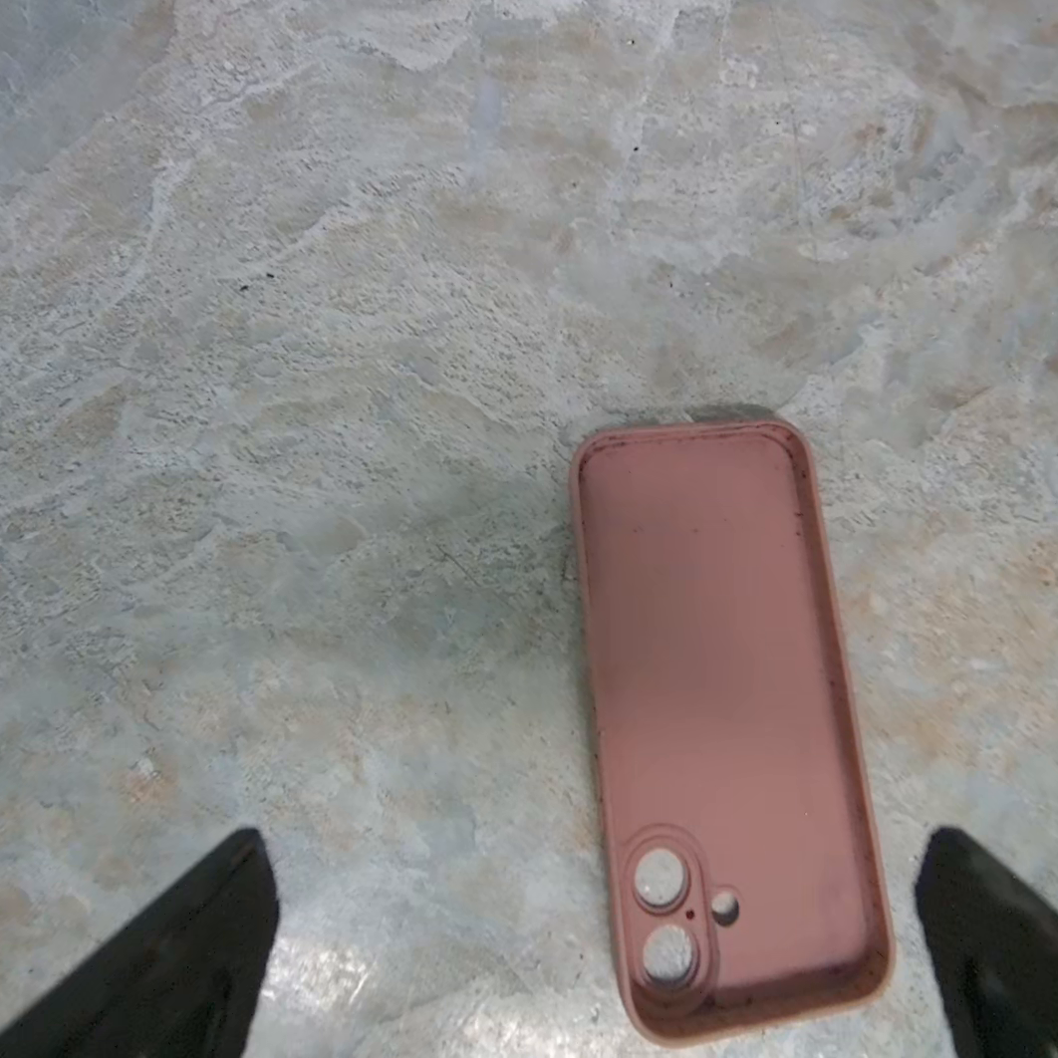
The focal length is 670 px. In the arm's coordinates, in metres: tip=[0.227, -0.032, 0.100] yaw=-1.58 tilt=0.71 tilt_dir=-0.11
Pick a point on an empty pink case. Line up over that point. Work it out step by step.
Empty pink case: pixel (715, 692)
Spot straight below the gripper: (556, 761)
Error right in the picture ≈ 0.046 m
Error up in the picture ≈ 0.016 m
Picture right, in the arm's axes = (cos(yaw), sin(yaw)) = (cos(-1.58), sin(-1.58)) = (-0.009, -1.000)
Picture up, in the arm's axes = (-sin(yaw), cos(yaw)) = (1.000, -0.009)
Move = error right × picture right + error up × picture up = 0.046 × (-0.009, -1.000) + 0.016 × (1.000, -0.009) = (0.016, -0.046) m
New position = tip + move = (0.227, -0.032) + (0.016, -0.046) = (0.243, -0.078) m
Distance to move = √(0.016² + (-0.046)²) = 0.049 m
Lined up to begin with (within 0.02 m)? 0.049 ≥ 0.02, so no
